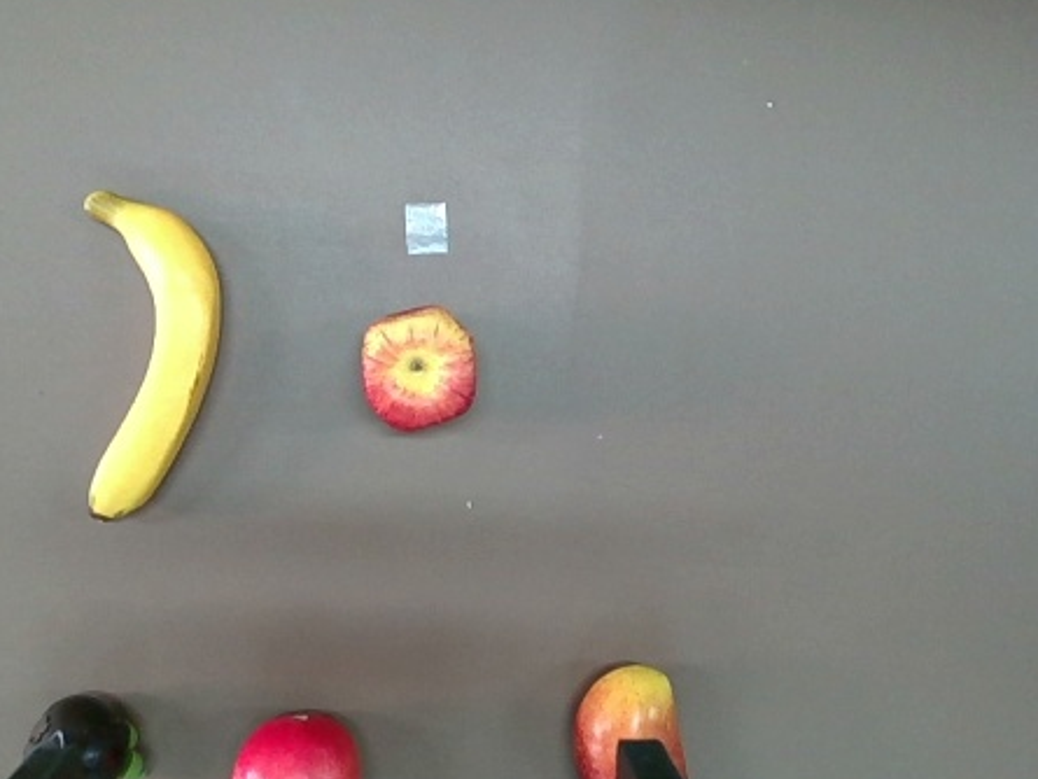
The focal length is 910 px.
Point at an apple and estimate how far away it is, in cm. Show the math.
Position in the image: (418, 353)
Opposite edges: (418, 309), (418, 427)
Apparent span = 427 − 309 = 118 px
Physical span ≈ 6.4 cm
Depth = focal length × physical span ÷ apparent span = 910 × 6.4 ÷ 118 = 49.4 cm
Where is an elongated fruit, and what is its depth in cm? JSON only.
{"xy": [169, 250], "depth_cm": 51.0}
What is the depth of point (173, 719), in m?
0.564
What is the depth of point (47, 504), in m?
0.552
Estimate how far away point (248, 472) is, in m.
0.551
